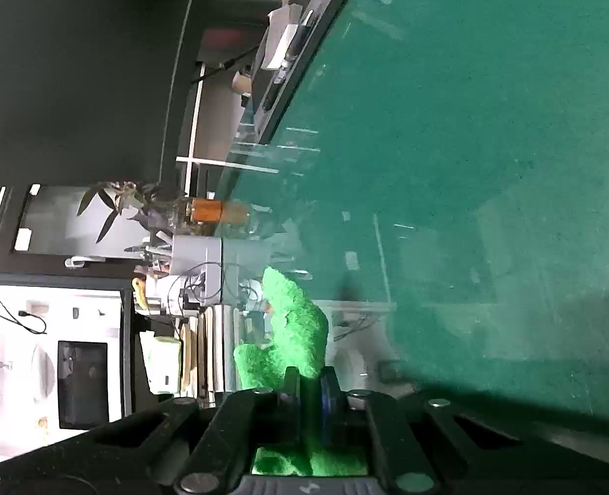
How far away does point column 191, row 138 sit from the point where this was shot? -> Maybe 155.0cm.
How far away does point column 259, row 4 sit from the point where this was shot? -> Maybe 36.0cm.
How far away does point column 226, row 199 sit from the point where this was shot? -> Maybe 63.7cm.
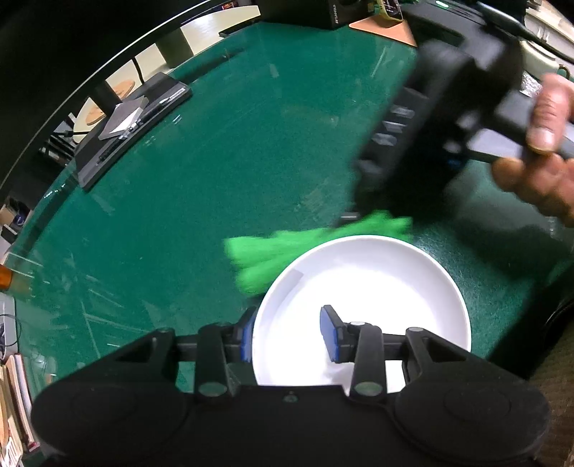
How far away does point column 107, row 304 sit from the point where this was shot? -> Maybe 21.9cm.
How far away does point column 258, row 49 sit from the point where this was shot? -> Maybe 35.7cm.
How far away does point column 414, row 295 sit from the point where this was shot? -> Maybe 14.7cm.
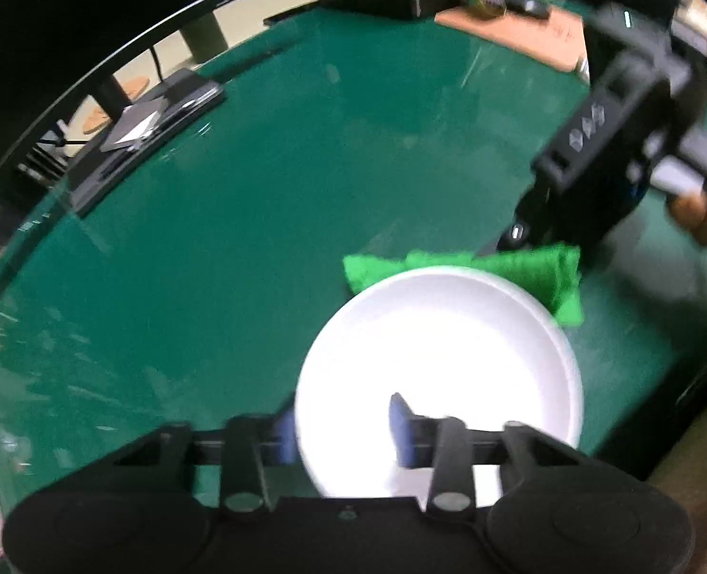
How far away does point column 338, row 327 sit from the point where this was shot? -> Maybe 13.9cm.
How far away does point column 247, row 298 sit from the point where this was shot? -> Maybe 22.0cm.
How far away does point column 297, row 298 sit from the point where this was shot? -> Maybe 21.4cm.
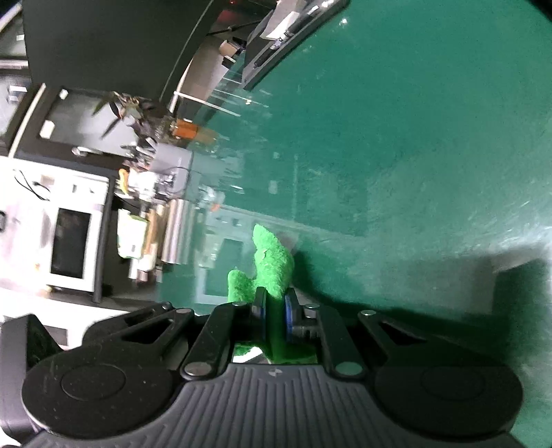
How far away does point column 147, row 238 sit from the point where this was shot? -> Maybe 53.7cm.
How far away does point column 278, row 372 sit from the point where this was shot? -> Maybe 5.4cm.
How far away does point column 388, row 185 sit from the point where this was shot? -> Maybe 14.2cm.
